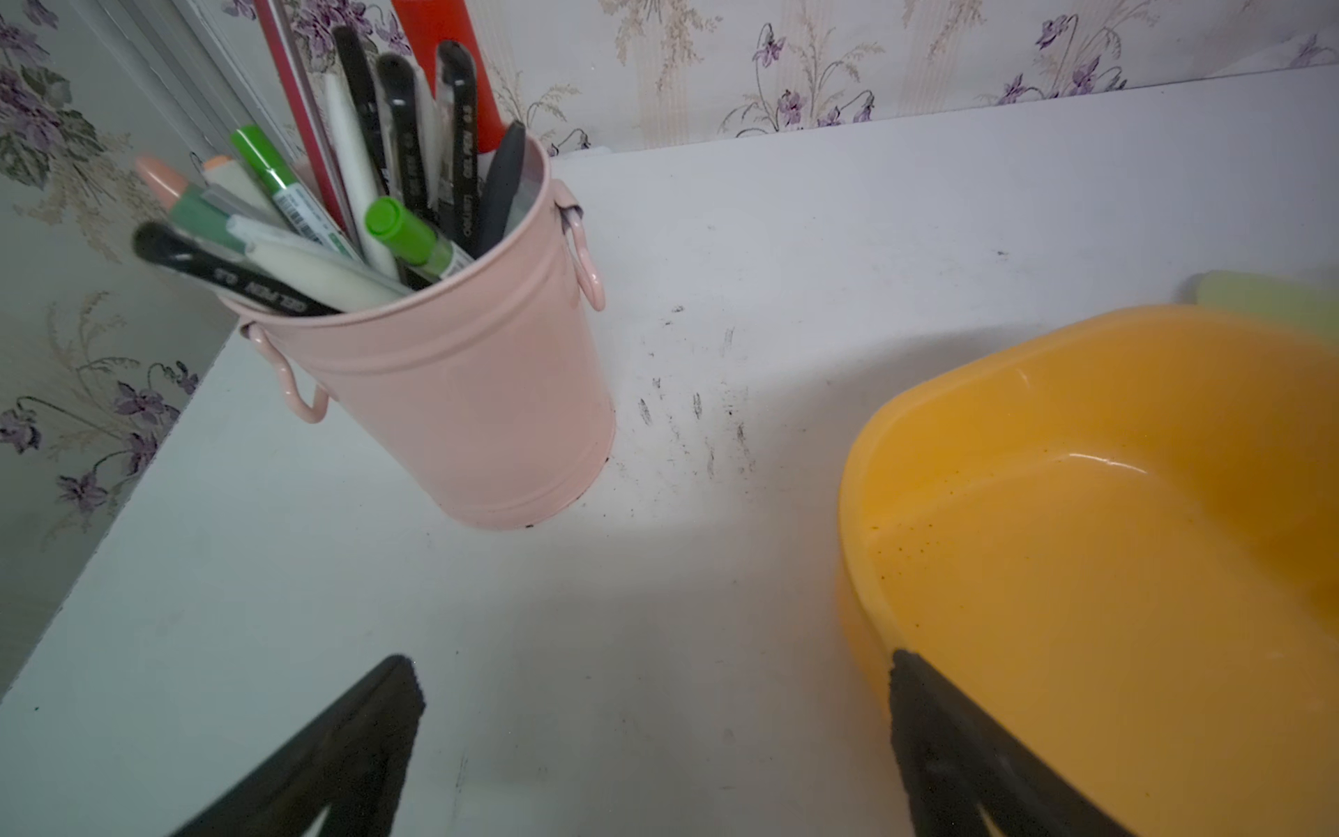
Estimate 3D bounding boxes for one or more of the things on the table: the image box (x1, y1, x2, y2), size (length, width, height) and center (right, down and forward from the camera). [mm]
pink metal bucket: [225, 138, 615, 529], [96, 35, 112], [-57, -5, 165] mm

